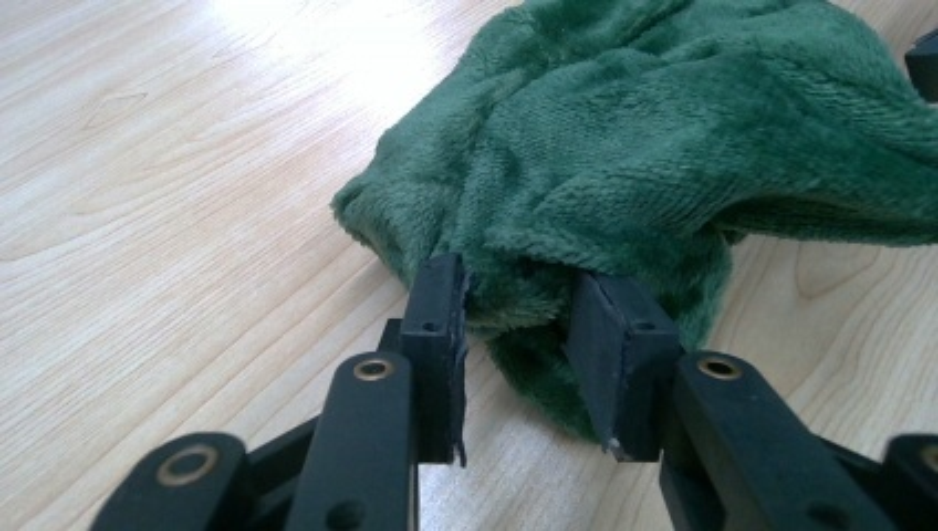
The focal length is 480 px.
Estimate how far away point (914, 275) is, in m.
0.150
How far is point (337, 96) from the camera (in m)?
0.222
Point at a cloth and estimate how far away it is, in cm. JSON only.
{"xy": [664, 142], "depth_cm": 9.0}
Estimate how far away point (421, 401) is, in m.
0.076
